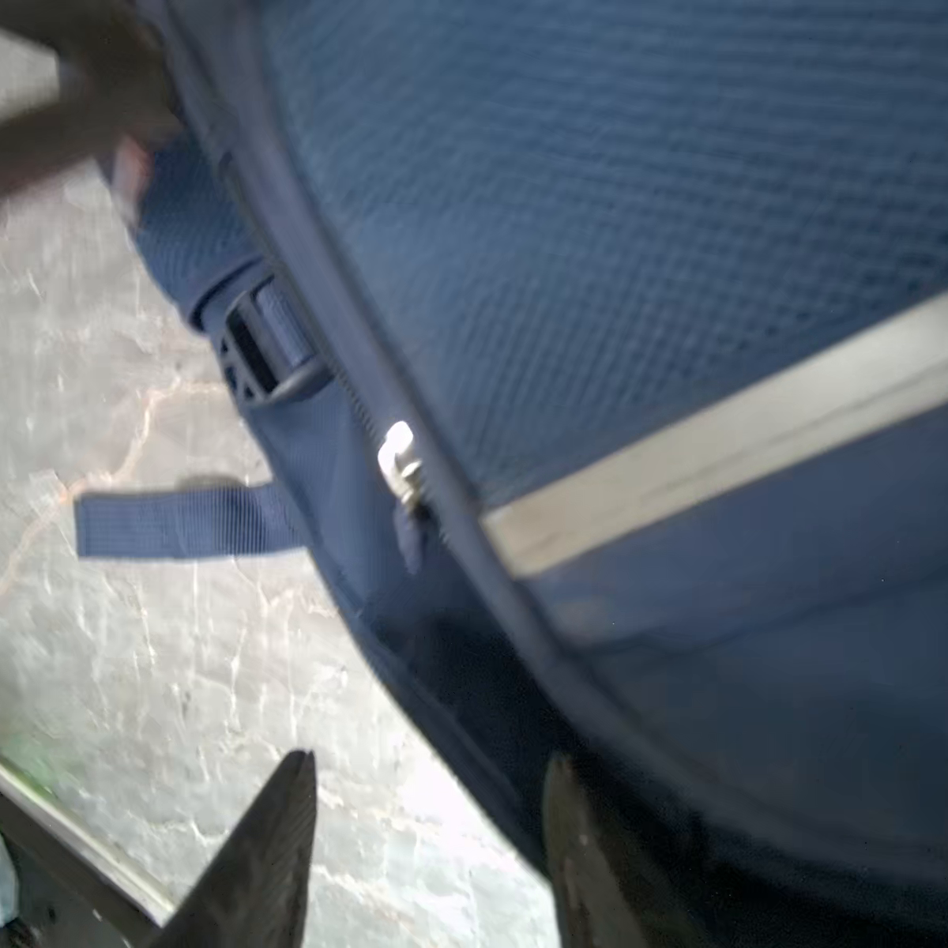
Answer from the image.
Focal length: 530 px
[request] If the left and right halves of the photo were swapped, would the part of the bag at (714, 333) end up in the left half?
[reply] yes
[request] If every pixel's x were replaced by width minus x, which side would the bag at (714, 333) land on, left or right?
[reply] left
